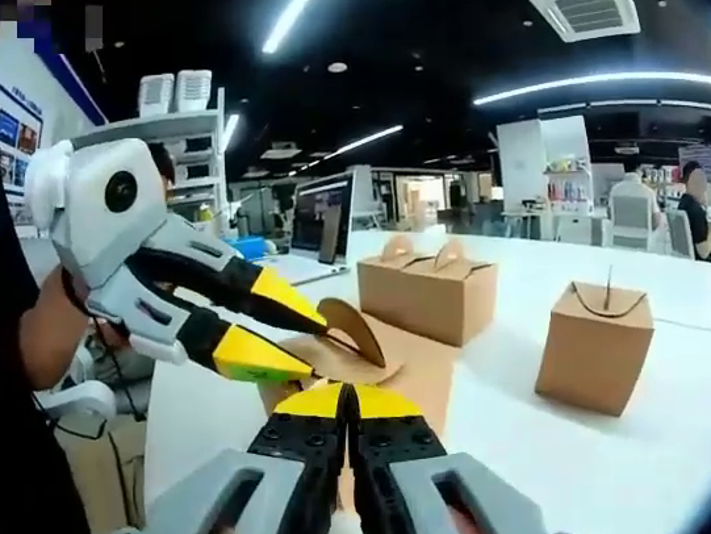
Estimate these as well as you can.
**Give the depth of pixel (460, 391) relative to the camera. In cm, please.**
Around 22.6 cm.

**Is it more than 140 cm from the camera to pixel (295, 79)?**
yes

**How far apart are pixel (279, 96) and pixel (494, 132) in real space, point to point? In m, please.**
approx 4.102 m

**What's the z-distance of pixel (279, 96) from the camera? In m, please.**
It's about 3.334 m away.

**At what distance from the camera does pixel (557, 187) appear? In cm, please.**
290.2 cm, roughly.

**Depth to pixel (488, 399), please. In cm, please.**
Roughly 20.7 cm from the viewpoint.

